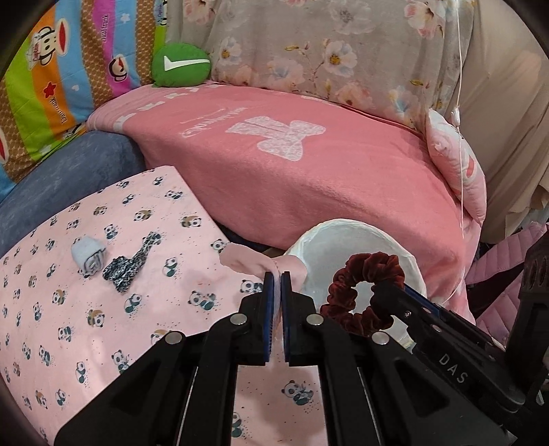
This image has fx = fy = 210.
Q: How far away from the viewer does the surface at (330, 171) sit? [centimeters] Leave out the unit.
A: 43.2
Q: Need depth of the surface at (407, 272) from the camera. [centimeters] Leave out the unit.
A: 32.9
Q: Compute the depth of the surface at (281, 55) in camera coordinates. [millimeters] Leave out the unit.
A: 761
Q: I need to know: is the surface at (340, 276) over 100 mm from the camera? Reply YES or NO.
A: YES
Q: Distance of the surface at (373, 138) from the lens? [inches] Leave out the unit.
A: 24.2
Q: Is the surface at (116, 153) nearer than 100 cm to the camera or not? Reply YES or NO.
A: YES
